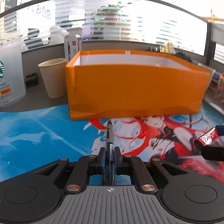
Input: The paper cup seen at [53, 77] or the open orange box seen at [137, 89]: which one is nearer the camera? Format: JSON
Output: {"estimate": "open orange box"}
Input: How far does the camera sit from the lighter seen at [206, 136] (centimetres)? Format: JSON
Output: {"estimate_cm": 13.8}
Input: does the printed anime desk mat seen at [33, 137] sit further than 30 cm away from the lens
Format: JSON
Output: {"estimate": false}
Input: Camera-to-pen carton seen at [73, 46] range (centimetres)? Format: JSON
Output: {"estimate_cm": 37.8}
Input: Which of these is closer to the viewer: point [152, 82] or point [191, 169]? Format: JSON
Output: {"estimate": "point [191, 169]"}
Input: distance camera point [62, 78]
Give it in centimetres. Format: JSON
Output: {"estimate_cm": 29.9}
